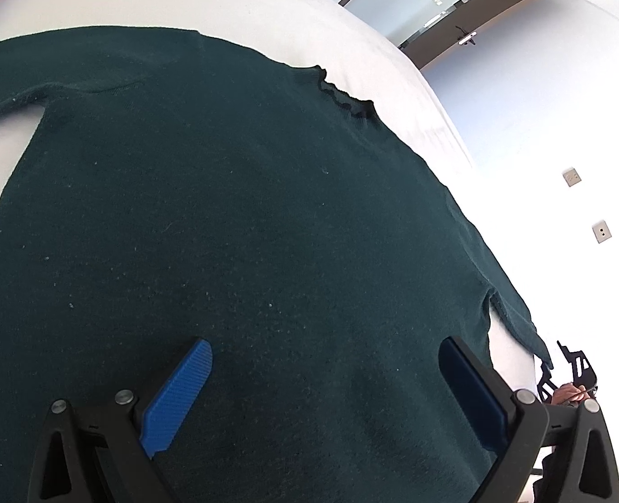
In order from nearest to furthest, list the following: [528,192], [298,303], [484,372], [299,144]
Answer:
[484,372] → [298,303] → [299,144] → [528,192]

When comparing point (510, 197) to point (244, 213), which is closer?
point (244, 213)

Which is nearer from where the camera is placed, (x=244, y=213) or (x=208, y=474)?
(x=208, y=474)

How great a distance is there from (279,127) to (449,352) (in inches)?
8.19

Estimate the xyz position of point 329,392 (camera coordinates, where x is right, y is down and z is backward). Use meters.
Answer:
(0.011, 0.079, -0.141)

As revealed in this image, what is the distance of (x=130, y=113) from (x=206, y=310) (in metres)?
0.136

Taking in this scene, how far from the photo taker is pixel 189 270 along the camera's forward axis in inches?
5.11

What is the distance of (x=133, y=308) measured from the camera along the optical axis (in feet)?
0.338

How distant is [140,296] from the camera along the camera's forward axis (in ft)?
0.352

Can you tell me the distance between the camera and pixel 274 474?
10.1 cm

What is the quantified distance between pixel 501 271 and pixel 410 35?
309.4 centimetres

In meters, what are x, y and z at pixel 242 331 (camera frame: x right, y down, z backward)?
(-0.034, 0.039, -0.131)

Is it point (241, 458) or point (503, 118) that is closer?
point (241, 458)

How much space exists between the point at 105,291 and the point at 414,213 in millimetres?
264

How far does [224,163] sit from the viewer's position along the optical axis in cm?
17.0

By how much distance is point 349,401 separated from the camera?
0.144 meters

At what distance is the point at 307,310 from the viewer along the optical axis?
159 millimetres

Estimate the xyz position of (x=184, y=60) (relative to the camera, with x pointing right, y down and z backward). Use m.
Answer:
(-0.113, -0.168, -0.183)

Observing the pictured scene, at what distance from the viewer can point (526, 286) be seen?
959 mm

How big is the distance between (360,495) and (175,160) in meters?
0.228

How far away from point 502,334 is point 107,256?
0.409 m

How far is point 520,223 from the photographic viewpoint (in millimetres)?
1023

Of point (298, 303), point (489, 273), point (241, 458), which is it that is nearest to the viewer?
point (241, 458)
